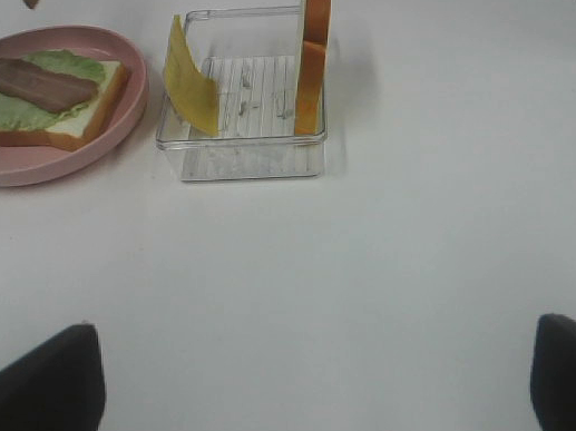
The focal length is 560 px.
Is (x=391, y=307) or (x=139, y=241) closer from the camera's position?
(x=391, y=307)

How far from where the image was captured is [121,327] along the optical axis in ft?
1.268

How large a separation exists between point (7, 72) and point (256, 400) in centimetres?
39.6

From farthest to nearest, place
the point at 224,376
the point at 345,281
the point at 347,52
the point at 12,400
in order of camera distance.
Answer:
the point at 347,52 → the point at 345,281 → the point at 224,376 → the point at 12,400

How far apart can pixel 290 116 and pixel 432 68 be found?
14.9 centimetres

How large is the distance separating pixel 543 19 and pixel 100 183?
463mm

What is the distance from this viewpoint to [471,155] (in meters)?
0.458

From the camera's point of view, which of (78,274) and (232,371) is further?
(78,274)

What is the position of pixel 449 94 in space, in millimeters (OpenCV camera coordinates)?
(149, -112, 509)

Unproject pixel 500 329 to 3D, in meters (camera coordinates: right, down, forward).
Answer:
(0.138, 0.074, 0.357)

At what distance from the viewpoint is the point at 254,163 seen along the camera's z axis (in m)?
0.449

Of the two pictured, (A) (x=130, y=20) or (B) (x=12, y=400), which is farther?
(A) (x=130, y=20)

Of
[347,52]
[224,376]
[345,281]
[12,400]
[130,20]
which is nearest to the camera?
[12,400]

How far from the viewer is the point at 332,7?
0.620 m

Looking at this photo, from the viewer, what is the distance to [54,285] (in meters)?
0.414

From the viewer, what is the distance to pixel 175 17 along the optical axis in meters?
0.497

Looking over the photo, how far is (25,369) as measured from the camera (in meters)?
0.097

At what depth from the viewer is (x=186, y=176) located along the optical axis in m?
0.465

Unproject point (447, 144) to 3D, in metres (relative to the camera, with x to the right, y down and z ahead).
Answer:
(0.135, -0.061, 0.468)

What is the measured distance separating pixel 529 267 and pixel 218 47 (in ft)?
1.210

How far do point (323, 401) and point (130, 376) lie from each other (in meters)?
0.124

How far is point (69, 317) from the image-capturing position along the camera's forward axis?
0.396 m

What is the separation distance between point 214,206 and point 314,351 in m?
0.151
